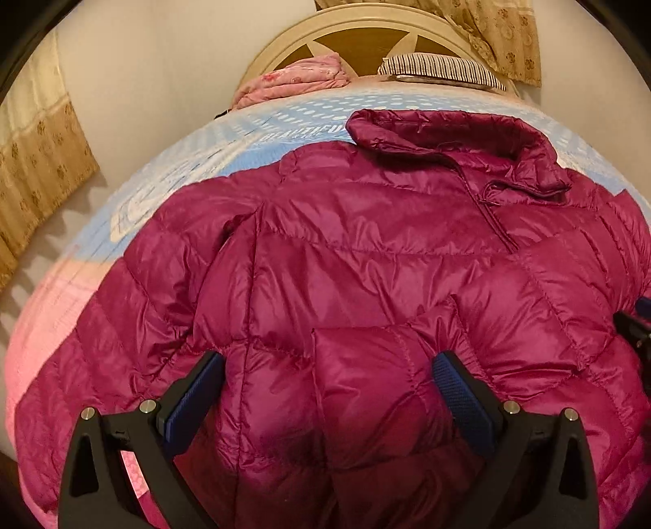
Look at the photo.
From the lens, the spot at pixel 521,215 is about 14.5 cm away.
From the lens, the spot at pixel 262,132 is about 46.3 cm away.
From the lens, the spot at pixel 248,194 is about 15.8 cm away.
From the lens, the spot at pixel 396,259 is about 13.0 cm away.
